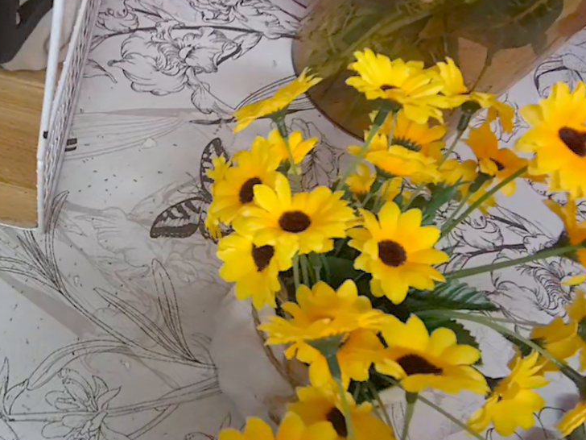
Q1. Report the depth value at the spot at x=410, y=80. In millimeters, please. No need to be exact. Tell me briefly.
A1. 242mm or so.

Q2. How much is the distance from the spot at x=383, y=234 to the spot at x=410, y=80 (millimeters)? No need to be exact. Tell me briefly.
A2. It comes to 58mm.

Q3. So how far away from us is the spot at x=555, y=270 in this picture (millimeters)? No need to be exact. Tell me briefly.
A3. Roughly 460mm.

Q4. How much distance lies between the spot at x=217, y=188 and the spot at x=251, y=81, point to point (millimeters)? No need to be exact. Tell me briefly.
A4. Estimated: 208mm.

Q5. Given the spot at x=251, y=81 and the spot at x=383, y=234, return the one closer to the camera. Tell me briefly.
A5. I'd say the spot at x=383, y=234.

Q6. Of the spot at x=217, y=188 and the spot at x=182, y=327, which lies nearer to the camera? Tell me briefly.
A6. The spot at x=217, y=188 is closest.

